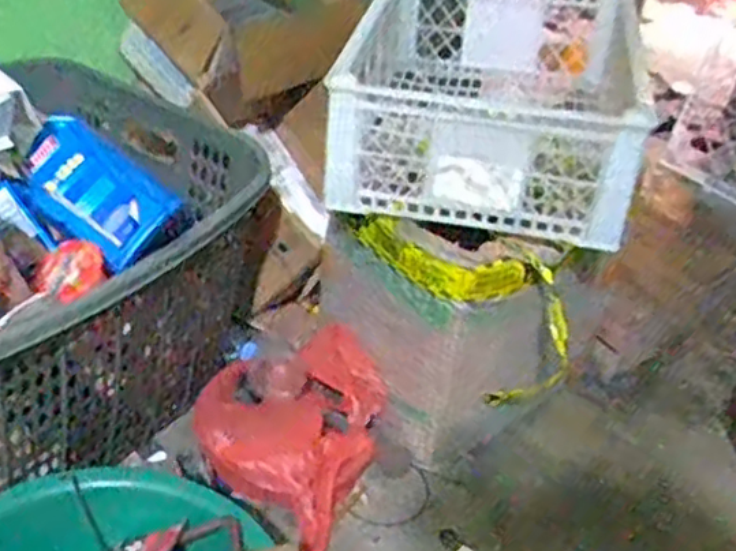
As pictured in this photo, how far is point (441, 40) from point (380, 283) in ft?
1.427

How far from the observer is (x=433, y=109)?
811 millimetres

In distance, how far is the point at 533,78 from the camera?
1.162 metres

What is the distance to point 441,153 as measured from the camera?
84.5cm

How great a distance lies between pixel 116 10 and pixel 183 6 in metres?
0.152

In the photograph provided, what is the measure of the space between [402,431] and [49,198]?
1.586 ft

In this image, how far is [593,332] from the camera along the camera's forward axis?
1110mm

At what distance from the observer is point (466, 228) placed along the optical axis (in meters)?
0.876

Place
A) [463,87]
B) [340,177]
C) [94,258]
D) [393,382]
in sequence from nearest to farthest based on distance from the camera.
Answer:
[94,258] → [340,177] → [393,382] → [463,87]

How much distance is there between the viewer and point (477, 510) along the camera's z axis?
101.2 centimetres

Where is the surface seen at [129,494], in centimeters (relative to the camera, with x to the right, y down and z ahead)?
(-23.7, 21.7, 80.2)

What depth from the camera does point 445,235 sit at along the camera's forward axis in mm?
875

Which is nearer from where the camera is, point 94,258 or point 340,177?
point 94,258

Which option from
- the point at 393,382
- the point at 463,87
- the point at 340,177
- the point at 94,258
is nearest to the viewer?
the point at 94,258

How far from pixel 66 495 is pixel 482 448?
486mm

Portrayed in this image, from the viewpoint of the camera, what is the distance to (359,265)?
950mm

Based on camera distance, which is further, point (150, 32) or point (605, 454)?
point (150, 32)

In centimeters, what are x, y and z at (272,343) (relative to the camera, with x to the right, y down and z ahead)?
(-13.3, 9.4, 114.1)

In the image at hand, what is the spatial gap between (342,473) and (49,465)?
32.5 cm

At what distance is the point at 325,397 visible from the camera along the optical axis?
99.7 centimetres

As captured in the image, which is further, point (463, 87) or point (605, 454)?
point (463, 87)

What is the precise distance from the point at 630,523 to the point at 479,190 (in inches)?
18.94

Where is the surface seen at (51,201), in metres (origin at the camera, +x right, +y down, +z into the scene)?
(-0.299, -0.070, 0.779)
